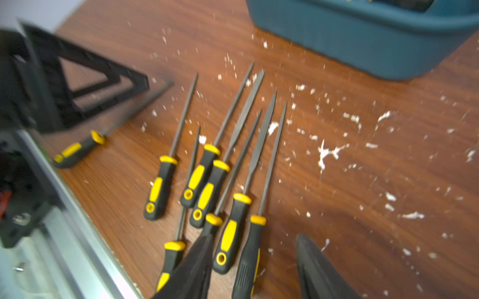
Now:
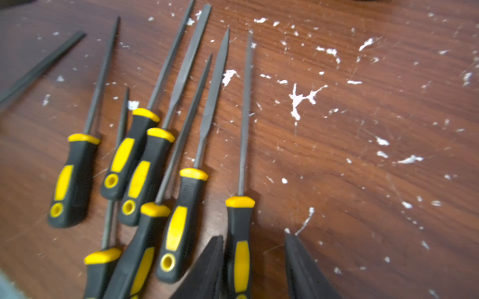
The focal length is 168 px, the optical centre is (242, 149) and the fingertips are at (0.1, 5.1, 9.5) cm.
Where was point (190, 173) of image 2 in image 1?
[241, 198]
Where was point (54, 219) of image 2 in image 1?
[148, 213]
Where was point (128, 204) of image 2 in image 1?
[197, 212]
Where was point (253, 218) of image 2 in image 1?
[281, 238]
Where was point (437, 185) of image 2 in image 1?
[435, 241]
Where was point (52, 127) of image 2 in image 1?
[146, 147]
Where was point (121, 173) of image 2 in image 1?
[194, 190]
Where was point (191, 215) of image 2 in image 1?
[239, 228]
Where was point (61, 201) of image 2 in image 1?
[153, 202]
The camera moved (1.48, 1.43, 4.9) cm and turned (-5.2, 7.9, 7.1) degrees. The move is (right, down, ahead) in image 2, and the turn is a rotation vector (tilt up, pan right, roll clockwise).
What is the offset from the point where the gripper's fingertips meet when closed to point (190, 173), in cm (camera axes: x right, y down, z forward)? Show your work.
Same point in image 1: (241, 198)
Lens distortion: small
Without the rotation = (241, 198) rotated by (5.2, -7.9, -7.1) degrees = (223, 183)
Shift in x = 223 - 190 = 33 px
Pixels from centre = 223 - 242 = -19 px
Depth = (focal length * move right - pixels from centre * move ahead) / shift = (168 * 1.48 - (-19) * 4.9) / 33 = (248.64 - (-93.1)) / 33 = 341.74 / 33 = 10.4 cm
Right of the camera = (x - centre x) * depth / focal length = (190 - 242) * 10.4 / 168 = -3.2 cm
Down from the camera = (y - centre y) * depth / focal length = (173 - 149) * 10.4 / 168 = 1.5 cm
From the fingertips = (right, down, depth) - fingertips = (-3.2, 1.5, 10.4) - (0.1, 5.1, 9.5) = (-3.3, -3.6, 0.9) cm
If I closed now, would that point be between the fingertips? no
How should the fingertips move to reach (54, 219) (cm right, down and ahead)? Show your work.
Same point in image 1: (148, 213)
Lens distortion: small
Without the rotation = (148, 213) rotated by (5.2, -7.9, -7.1) degrees = (127, 214)
Shift in x = 127 - 54 = 73 px
Pixels from centre = 127 - 242 = -115 px
Depth = (focal length * move right - pixels from centre * move ahead) / shift = (168 * 1.48 - (-115) * 4.9) / 73 = (248.64 - (-563.5)) / 73 = 812.14 / 73 = 11.1 cm
Right of the camera: about -12.5 cm
Down from the camera: about 4.3 cm
From the fingertips = (right, down, depth) - fingertips = (-12.5, 4.3, 11.1) - (0.1, 5.1, 9.5) = (-12.6, -0.8, 1.6) cm
If I closed now, would that point be between the fingertips? no
